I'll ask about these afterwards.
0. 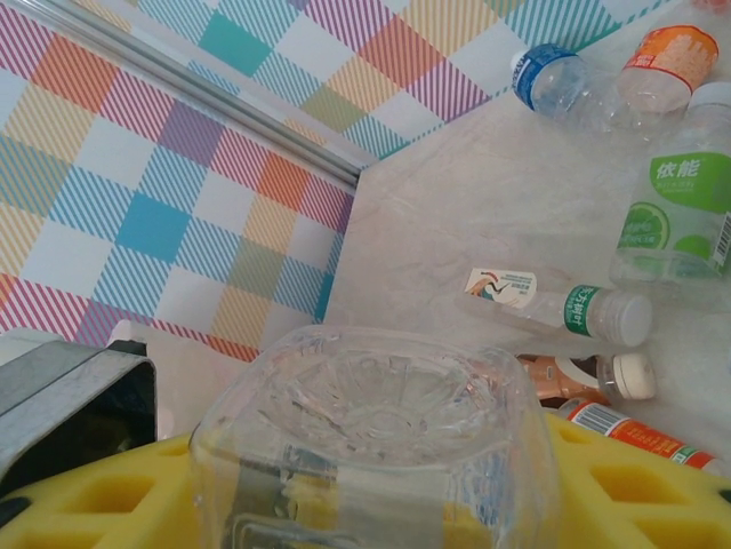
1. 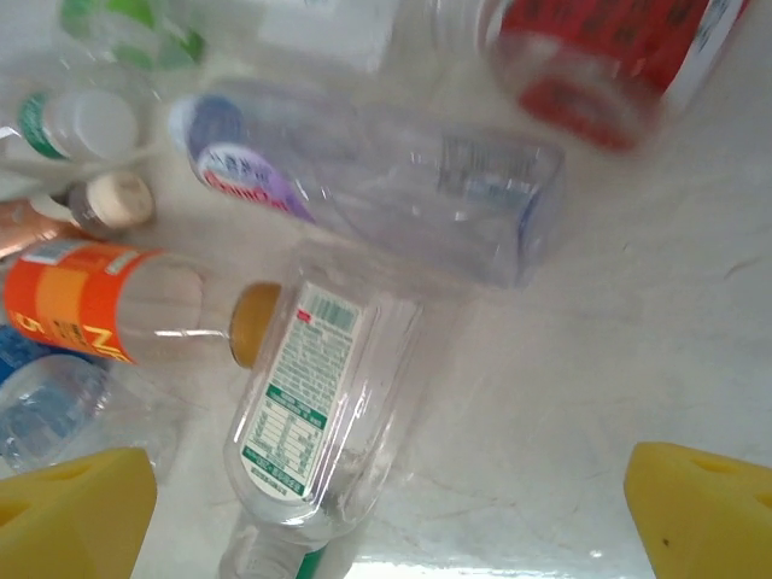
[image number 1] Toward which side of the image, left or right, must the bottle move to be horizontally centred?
right
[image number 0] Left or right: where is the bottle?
right
